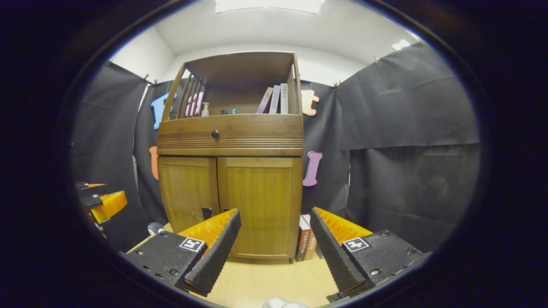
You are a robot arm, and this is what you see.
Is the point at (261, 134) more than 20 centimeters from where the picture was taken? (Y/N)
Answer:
Y
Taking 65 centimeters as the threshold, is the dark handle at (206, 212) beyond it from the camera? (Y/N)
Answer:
N
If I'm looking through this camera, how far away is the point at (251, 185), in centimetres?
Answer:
41.3
